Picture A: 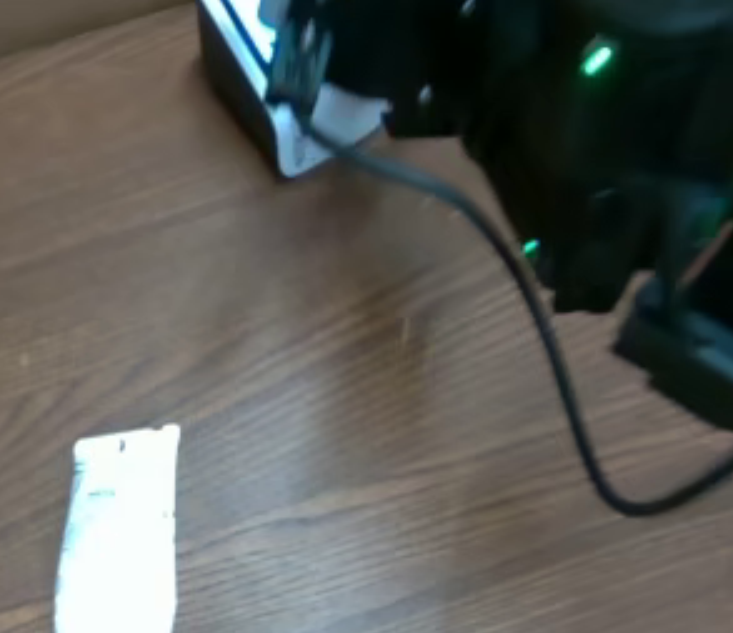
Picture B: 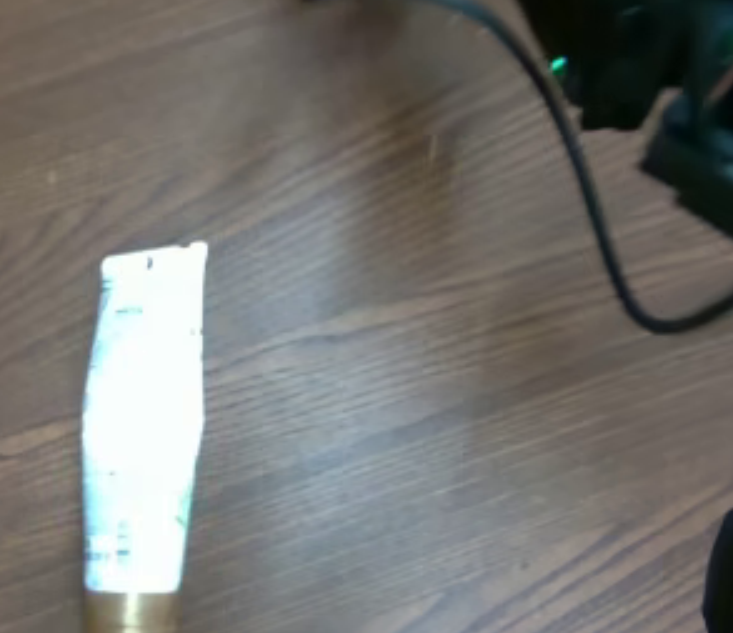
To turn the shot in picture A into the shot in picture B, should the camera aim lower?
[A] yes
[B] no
A
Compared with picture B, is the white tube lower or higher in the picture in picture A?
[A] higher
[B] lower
B
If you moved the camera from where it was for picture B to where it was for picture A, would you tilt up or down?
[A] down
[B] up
B
